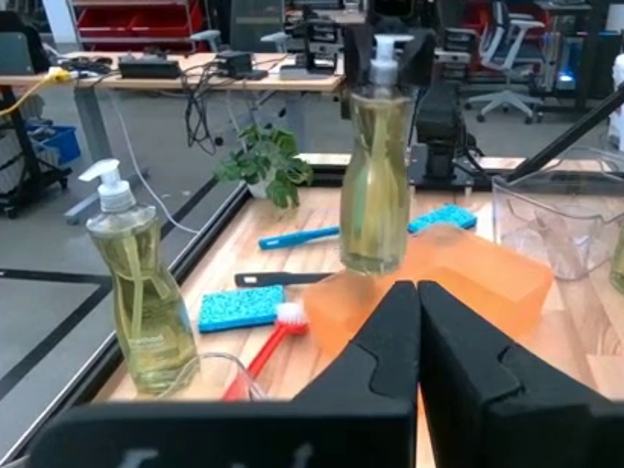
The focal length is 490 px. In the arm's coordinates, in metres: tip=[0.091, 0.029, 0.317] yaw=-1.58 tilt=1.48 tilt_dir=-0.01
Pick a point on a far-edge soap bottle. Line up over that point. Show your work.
Far-edge soap bottle: pixel (375, 196)
Spot straight below the gripper: below the image
Error right in the image: about -0.010 m
Error up in the image: about 0.360 m
Image right, in the arm's axes = (cos(yaw), sin(yaw)) = (cos(-1.58), sin(-1.58)) = (-0.009, -1.000)
Image up, in the arm's axes = (-sin(yaw), cos(yaw)) = (1.000, -0.009)
Move = error right * image right + error up * image up = -0.010 * (-0.009, -1.000) + 0.360 * (1.000, -0.009) = (0.360, 0.007) m
Goal = tip + move = (0.091, 0.029) + (0.360, 0.007) = (0.451, 0.036) m
Distance to move = sqrt(0.360^2 + 0.007^2) = 0.360 m
Lined up already (within 0.02 m)? 0.360 >= 0.02, so no
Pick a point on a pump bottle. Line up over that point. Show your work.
Pump bottle: pixel (152, 325)
Spot straight below the gripper: below the image
Error right in the image: about -0.232 m
Error up in the image: about 0.304 m
Image right, in the arm's axes = (cos(yaw), sin(yaw)) = (cos(-1.58), sin(-1.58)) = (-0.009, -1.000)
Image up, in the arm's axes = (-sin(yaw), cos(yaw)) = (1.000, -0.009)
Move = error right * image right + error up * image up = -0.232 * (-0.009, -1.000) + 0.304 * (1.000, -0.009) = (0.306, 0.229) m
Goal = tip + move = (0.091, 0.029) + (0.306, 0.229) = (0.397, 0.258) m
Distance to move = sqrt(0.306^2 + 0.229^2) = 0.382 m
Lined up already (within 0.02 m)? 0.382 >= 0.02, so no
